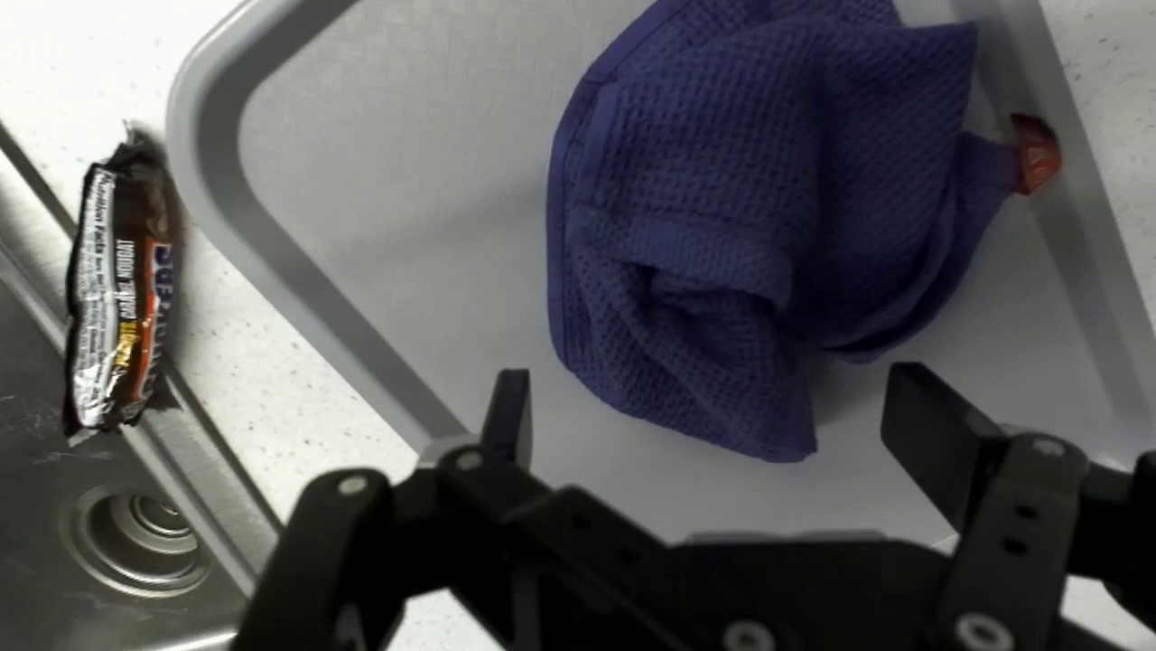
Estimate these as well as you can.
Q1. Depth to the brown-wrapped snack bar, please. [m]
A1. Approx. 0.258 m.

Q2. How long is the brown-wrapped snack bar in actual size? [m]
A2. Approx. 0.123 m.

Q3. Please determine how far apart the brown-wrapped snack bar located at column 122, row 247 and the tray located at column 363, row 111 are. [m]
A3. Approx. 0.108 m.

